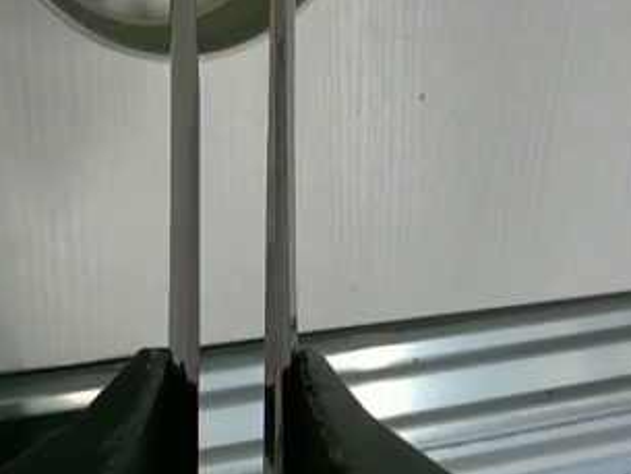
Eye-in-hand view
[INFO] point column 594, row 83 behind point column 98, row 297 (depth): 5.1 cm
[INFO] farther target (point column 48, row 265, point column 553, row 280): point column 553, row 280
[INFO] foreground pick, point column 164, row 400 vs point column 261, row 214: point column 164, row 400
